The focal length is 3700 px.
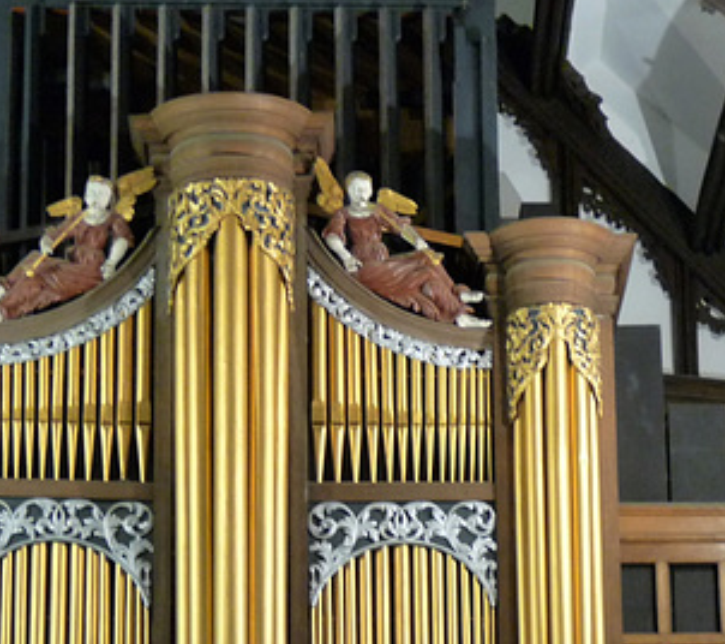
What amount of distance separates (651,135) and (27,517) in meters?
5.04

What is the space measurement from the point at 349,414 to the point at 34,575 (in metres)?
1.51

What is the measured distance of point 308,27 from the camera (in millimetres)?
17594

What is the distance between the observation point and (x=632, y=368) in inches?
662

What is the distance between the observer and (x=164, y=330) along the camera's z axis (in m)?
15.6

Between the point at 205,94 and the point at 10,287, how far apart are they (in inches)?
46.7

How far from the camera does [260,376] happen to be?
1542 cm

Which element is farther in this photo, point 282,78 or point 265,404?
point 282,78

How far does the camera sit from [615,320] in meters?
17.0

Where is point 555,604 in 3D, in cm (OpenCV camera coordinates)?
(79, 116, 1521)

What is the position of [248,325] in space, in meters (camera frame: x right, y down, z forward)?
(-0.48, 0.02, 15.49)

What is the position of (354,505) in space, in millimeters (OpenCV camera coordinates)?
(-35, 770, 15497)

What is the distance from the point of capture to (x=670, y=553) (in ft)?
54.1

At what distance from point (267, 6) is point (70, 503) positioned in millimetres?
3171

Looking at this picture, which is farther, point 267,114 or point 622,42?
point 622,42

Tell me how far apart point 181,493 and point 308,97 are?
9.67 feet

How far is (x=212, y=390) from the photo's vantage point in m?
15.4

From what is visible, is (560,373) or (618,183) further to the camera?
(618,183)

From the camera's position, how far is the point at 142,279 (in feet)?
51.9

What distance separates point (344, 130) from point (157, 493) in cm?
259

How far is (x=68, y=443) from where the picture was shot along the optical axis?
15.6m
